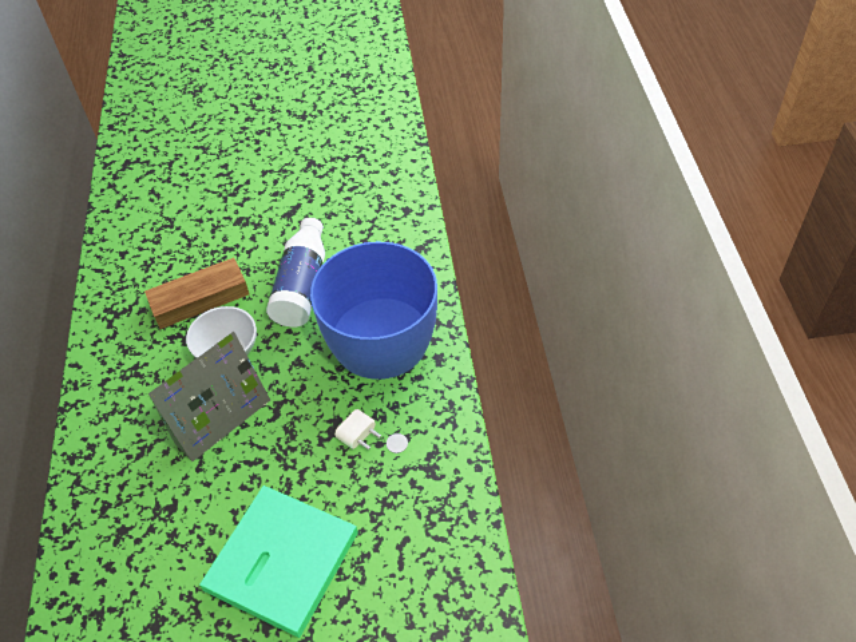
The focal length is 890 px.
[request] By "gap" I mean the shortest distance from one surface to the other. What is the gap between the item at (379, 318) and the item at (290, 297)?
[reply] ~2.4cm
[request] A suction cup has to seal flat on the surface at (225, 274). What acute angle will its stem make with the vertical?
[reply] ~0 degrees
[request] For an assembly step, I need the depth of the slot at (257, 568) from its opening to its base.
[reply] ~0.9cm
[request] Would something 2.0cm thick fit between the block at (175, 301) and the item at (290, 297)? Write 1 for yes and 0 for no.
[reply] 1
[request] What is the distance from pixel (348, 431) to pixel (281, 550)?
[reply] ~15.5cm
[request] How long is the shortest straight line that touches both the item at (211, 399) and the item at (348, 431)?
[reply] ~10.0cm
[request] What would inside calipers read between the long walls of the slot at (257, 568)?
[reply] ~1.0cm
